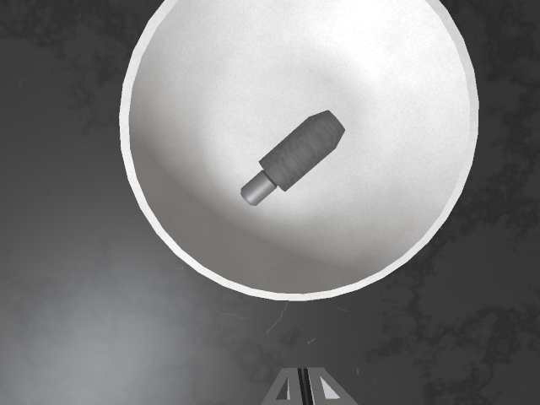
**Question:** In the image, to point at the bowl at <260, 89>, up or down for the end effector?
**Answer:** Up

**Question:** In the image, to point at the plug, up or down for the end effector?
**Answer:** Up

**Question:** In the image, to point at the spot at <173, 78>, up or down for the end effector?
**Answer:** Up

**Question:** In the image, to point at the spot at <357, 391>, up or down for the end effector?
**Answer:** Down

**Question:** In the image, to point at the spot at <326, 212>, up or down for the end effector?
**Answer:** Up

